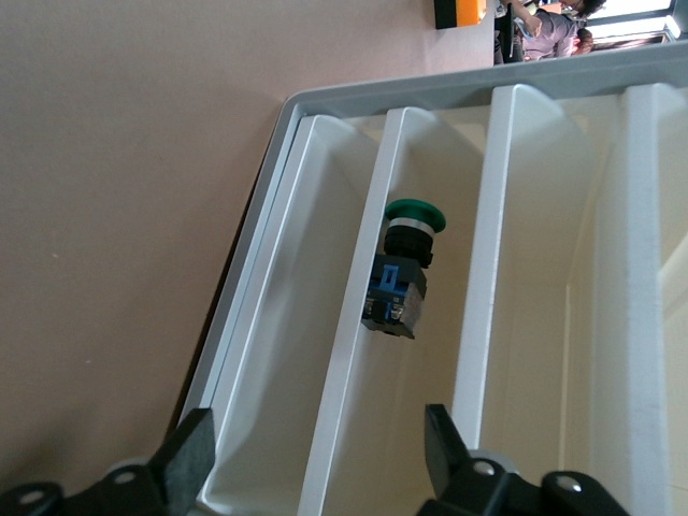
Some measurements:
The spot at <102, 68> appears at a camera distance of 18 cm.
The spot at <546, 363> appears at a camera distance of 46 cm.
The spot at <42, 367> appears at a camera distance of 16 cm.
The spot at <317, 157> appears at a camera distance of 29 cm.
